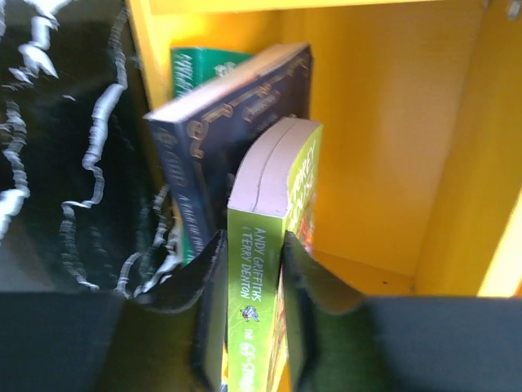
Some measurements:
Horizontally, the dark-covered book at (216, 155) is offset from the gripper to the left.
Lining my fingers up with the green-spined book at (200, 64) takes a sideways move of 3.2cm left.
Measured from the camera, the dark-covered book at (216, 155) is 16.0cm away.
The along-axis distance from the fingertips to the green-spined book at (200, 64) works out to 8.1cm.
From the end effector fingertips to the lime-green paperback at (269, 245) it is 1.9cm.
